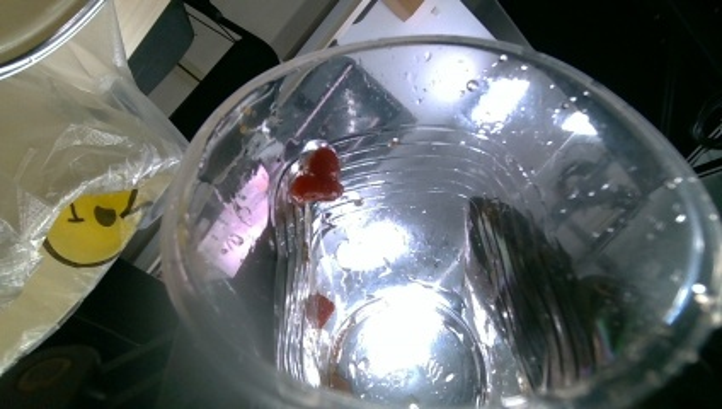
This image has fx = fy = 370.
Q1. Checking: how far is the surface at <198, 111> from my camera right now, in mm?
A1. 941

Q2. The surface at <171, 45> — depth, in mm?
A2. 1095

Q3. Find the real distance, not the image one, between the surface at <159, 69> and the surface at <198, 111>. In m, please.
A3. 0.346

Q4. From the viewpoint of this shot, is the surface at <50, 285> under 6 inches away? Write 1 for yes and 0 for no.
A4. 0

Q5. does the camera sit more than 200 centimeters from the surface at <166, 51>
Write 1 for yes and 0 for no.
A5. 0

